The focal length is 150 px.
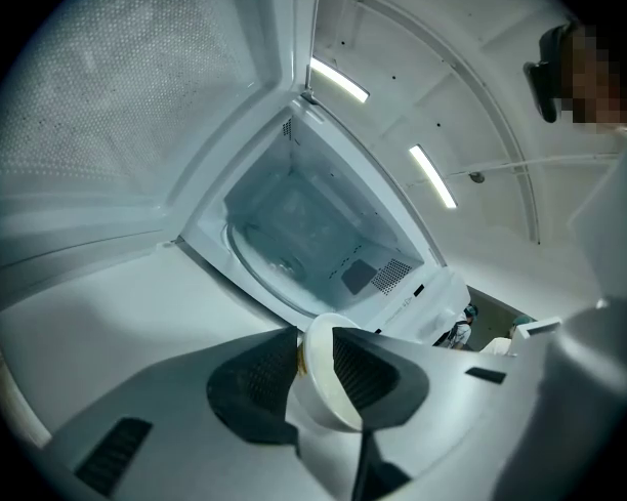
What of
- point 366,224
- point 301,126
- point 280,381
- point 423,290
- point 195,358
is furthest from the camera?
point 366,224

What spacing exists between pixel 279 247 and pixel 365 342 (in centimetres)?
31.9

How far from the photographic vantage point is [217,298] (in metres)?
0.163

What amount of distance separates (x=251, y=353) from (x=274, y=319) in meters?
0.164

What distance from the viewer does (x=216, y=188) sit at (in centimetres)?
15.0

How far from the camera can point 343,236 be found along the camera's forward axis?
0.453 metres

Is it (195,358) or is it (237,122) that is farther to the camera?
(237,122)

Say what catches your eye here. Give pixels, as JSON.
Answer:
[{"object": "bowl", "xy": [322, 381]}]

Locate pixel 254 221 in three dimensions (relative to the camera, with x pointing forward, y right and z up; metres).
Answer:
(0.377, -0.150, 0.073)

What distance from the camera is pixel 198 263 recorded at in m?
0.179

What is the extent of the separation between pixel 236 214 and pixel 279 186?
166mm

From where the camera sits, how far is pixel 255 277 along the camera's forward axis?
0.166m

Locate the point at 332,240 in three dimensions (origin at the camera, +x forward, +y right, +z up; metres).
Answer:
(0.454, 0.056, 0.030)

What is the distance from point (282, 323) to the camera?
21.9 centimetres

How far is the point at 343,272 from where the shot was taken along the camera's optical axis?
39.9 cm

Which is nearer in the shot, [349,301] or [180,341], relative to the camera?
[180,341]

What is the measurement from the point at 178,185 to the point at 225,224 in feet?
0.381

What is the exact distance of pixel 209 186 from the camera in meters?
0.141
